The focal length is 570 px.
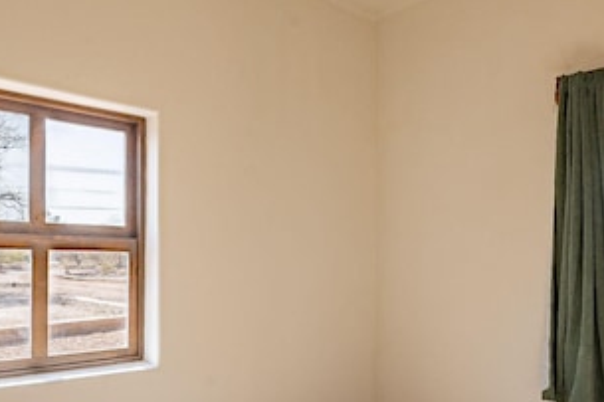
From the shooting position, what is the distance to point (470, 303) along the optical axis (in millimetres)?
3173

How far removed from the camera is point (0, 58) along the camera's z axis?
8.19 ft

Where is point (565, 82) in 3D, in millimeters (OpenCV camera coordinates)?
(1317, -587, 2755)

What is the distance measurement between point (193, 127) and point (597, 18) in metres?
2.07

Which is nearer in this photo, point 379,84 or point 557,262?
point 557,262

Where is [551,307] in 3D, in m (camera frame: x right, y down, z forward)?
(1.26, 0.54, 2.69)

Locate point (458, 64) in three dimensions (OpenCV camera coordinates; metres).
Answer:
(0.94, -0.80, 3.38)

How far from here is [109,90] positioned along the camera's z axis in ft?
9.04

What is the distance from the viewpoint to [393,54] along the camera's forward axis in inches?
150

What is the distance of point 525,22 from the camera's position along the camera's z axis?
10.0ft

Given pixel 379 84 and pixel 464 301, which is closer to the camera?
pixel 464 301

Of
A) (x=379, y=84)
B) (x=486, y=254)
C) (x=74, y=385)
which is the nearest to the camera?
(x=74, y=385)

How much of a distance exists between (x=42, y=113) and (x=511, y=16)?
94.7 inches

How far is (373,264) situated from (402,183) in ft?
1.92

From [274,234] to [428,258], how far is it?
967mm

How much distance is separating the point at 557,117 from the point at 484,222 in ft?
2.26

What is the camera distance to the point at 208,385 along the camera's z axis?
294 centimetres

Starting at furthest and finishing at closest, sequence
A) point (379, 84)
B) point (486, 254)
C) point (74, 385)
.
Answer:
1. point (379, 84)
2. point (486, 254)
3. point (74, 385)

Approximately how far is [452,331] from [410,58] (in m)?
1.75

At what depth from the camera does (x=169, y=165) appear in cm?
290

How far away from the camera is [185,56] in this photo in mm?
3015

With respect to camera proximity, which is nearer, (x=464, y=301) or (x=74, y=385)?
(x=74, y=385)

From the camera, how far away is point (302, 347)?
11.0 feet
